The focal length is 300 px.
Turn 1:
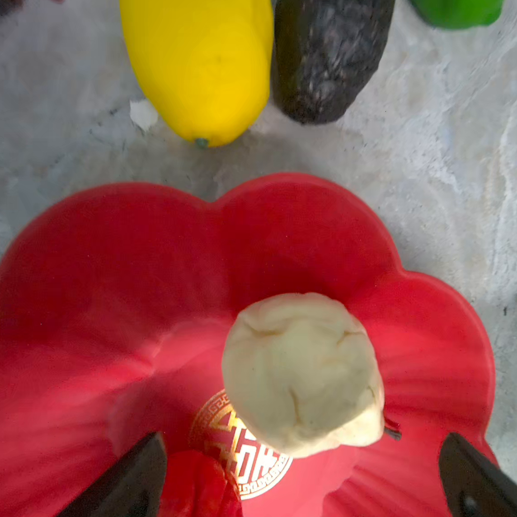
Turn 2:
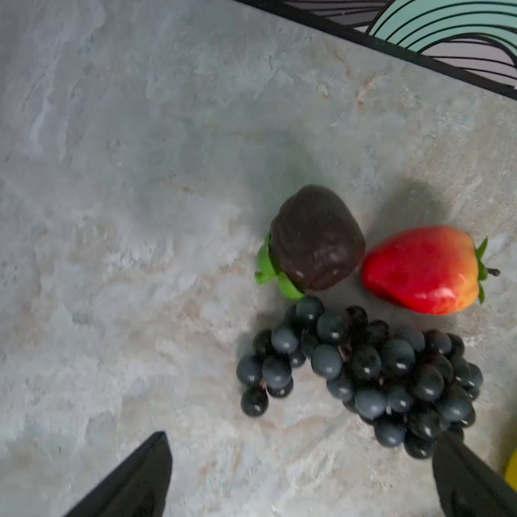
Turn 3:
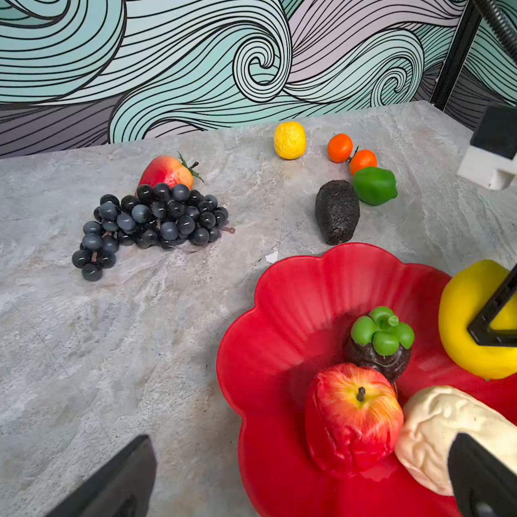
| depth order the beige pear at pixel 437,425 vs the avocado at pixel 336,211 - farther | the avocado |
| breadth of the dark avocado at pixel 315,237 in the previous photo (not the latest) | 0.054 meters |
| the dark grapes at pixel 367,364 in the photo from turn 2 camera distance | 0.169 meters |
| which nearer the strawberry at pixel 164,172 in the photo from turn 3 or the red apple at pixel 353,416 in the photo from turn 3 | the red apple |
